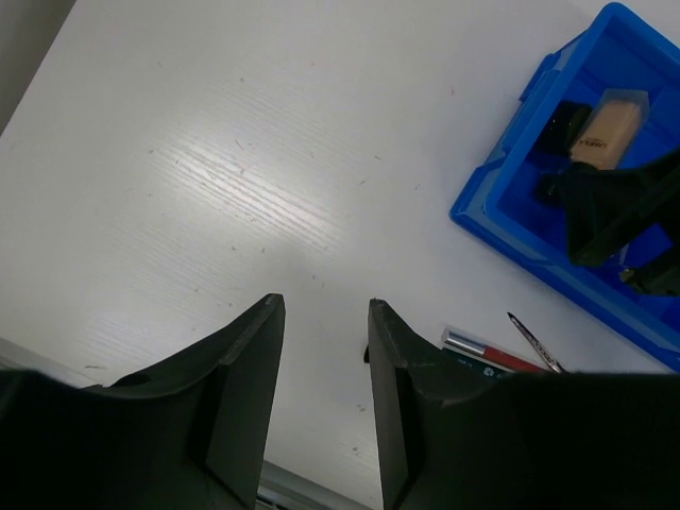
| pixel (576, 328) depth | 16.4 in |
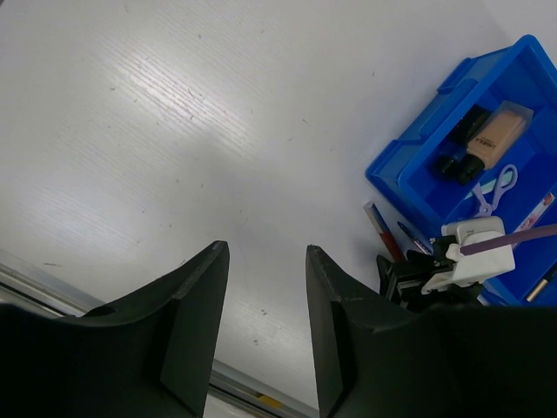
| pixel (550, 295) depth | 18.8 in |
